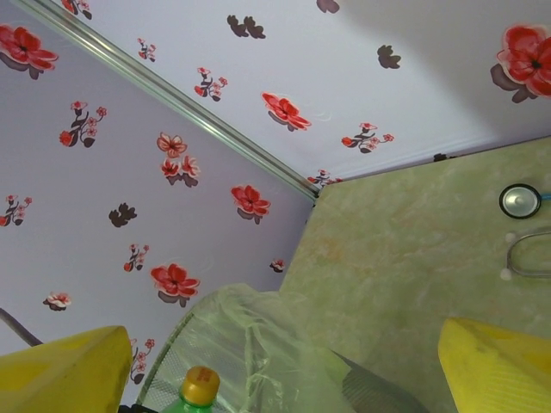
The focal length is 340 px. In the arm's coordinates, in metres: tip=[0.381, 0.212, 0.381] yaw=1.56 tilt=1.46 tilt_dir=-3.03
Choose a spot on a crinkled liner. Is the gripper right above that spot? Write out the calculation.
Crinkled liner: at (250, 341)
Spot straight below the gripper: below the image
Offset right in the image ≈ -0.129 m
Offset up in the image ≈ 0.101 m
Image right, in the arm's axes = (cos(yaw), sin(yaw)) = (cos(1.56), sin(1.56)) = (0.011, 1.000)
Image up, in the arm's axes = (-sin(yaw), cos(yaw)) = (-1.000, 0.011)
Move = offset right × image right + offset up × image up = -0.129 × (0.011, 1.000) + 0.101 × (-1.000, 0.011) = (-0.102, -0.128) m
Goal = tip + move = (0.381, 0.212) + (-0.102, -0.128) = (0.279, 0.084) m
Length of the move = √((-0.102)² + (-0.128)²) = 0.164 m
Lined up (within 0.02 m)? 0.164 ≥ 0.02, so no
